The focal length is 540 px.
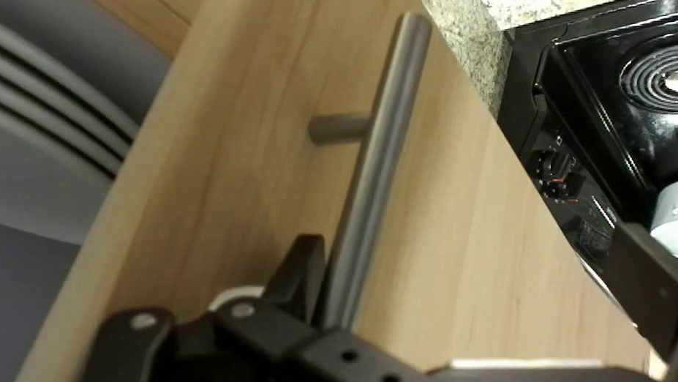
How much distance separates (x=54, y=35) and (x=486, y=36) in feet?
2.935

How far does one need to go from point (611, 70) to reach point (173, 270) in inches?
40.86

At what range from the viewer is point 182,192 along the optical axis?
133 mm

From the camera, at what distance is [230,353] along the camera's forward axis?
0.112 meters

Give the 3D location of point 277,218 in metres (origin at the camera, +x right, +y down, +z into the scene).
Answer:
(-0.018, 0.008, 0.159)

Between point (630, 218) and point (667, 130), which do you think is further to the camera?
point (630, 218)

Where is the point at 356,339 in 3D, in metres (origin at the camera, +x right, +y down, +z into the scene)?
(0.003, 0.026, 0.095)

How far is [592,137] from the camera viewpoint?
107.5cm

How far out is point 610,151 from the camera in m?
1.158

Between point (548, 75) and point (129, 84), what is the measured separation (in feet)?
2.873

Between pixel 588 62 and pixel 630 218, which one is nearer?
pixel 588 62

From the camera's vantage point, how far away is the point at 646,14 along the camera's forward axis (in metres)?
0.859

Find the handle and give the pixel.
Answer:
[382, 135]

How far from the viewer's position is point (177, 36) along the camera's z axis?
0.204 metres

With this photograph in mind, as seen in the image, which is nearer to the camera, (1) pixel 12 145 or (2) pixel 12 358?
(1) pixel 12 145

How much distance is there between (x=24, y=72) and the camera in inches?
7.51

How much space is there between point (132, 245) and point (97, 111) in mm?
116

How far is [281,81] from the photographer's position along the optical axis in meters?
0.162
